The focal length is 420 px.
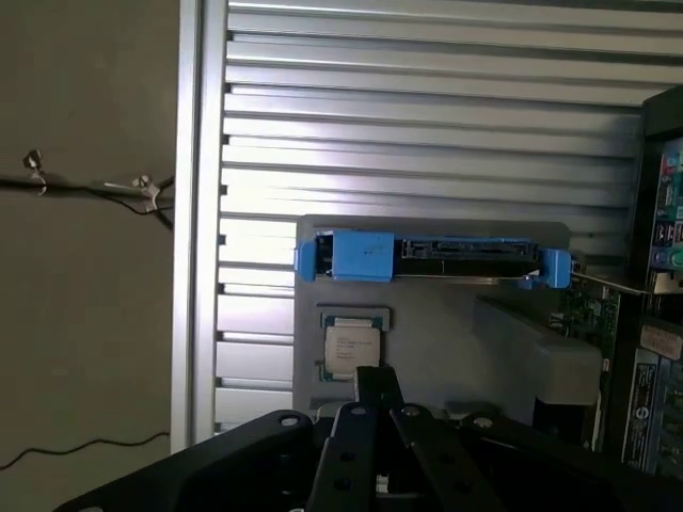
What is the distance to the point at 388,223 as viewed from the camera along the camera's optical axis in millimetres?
331

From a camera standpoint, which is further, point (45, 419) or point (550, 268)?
point (45, 419)

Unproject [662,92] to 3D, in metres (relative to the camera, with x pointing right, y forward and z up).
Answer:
(0.246, 0.318, 0.129)

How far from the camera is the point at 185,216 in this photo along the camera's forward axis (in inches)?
12.98

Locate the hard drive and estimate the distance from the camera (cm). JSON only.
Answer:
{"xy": [427, 257], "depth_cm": 18.1}

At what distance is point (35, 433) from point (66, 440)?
92 millimetres

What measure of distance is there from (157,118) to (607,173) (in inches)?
42.56

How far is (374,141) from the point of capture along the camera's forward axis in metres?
0.326

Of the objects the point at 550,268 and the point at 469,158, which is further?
the point at 469,158

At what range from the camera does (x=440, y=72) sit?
321 mm

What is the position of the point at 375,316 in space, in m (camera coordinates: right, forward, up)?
(0.026, 0.321, -0.042)

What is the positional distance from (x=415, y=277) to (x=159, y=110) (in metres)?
1.121

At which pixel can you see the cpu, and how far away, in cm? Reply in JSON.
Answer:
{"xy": [350, 350], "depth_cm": 31.8}

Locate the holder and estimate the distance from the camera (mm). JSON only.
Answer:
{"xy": [459, 352], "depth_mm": 334}

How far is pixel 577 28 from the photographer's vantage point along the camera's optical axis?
316 mm

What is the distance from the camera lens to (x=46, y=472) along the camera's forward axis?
47.14 inches

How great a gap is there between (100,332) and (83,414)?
24.7cm

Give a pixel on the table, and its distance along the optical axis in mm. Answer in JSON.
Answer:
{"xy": [427, 107], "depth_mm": 323}

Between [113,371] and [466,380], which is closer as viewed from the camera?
[466,380]

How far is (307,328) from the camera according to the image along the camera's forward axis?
1.086 feet

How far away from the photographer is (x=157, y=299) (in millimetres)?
1137
